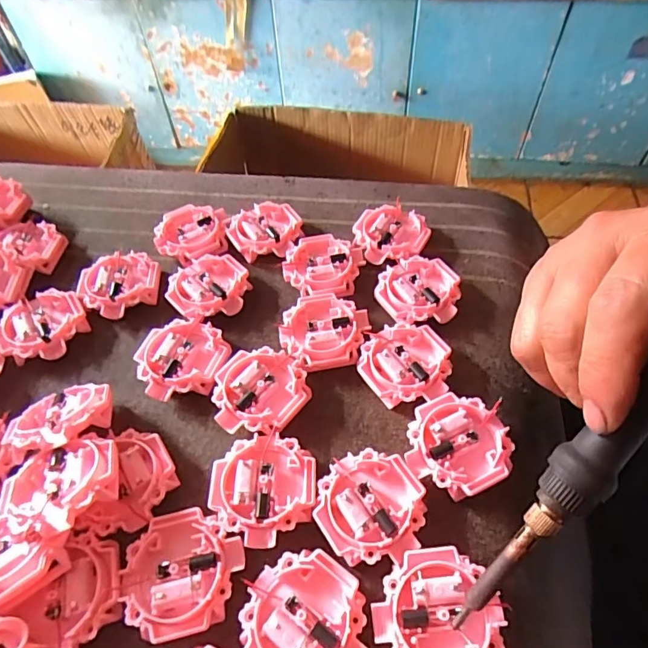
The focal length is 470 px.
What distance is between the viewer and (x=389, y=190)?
1.276 ft

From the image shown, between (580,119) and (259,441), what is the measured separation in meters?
1.36

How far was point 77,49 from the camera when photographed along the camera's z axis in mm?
1267

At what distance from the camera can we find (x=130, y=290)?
0.32 m

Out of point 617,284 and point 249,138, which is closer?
point 617,284

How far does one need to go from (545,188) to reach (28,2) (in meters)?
1.43

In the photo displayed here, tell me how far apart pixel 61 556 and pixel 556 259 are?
0.827ft

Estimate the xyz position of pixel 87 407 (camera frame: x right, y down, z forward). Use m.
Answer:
(-0.125, 0.044, 0.253)

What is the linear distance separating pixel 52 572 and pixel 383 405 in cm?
17.8

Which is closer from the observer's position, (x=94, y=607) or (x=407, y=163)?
(x=94, y=607)

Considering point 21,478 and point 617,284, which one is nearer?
point 617,284

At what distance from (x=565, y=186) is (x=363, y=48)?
70.2 centimetres

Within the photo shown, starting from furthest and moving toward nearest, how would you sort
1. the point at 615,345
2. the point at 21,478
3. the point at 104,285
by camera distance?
1. the point at 104,285
2. the point at 21,478
3. the point at 615,345

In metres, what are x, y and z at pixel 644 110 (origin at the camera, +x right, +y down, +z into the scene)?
(0.828, -0.550, 1.201)

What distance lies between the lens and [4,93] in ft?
4.28

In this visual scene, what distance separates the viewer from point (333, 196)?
0.39 metres

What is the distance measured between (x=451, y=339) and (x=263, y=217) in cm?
16.4

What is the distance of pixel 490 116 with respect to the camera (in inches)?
48.87

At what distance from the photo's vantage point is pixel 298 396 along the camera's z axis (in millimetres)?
267

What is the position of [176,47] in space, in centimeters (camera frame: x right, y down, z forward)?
(-36.6, -68.9, 121.5)

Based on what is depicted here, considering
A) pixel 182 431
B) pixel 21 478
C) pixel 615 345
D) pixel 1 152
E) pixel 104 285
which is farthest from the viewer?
pixel 1 152

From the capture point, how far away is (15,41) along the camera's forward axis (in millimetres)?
1322

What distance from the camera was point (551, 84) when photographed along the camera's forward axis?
3.863 ft
